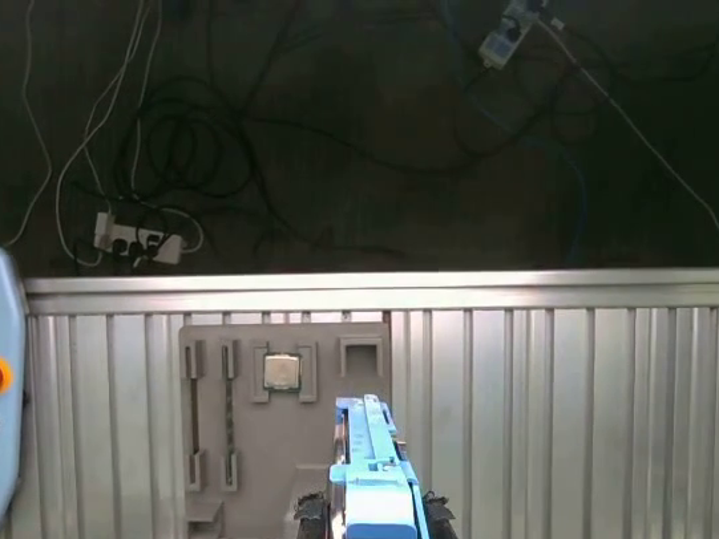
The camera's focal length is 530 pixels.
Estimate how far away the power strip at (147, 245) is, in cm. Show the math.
Physical span ~ 22.5 cm
Edges: (96, 229), (180, 256)
Span in the image = sqrt((180 - 96)**2 + (256 - 229)**2) = 88 px
Depth = focal length * physical span / span in the image = 530 * 22.5 / 88 = 135.5 cm
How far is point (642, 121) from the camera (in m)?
1.28
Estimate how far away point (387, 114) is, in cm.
129.9
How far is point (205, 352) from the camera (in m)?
0.51
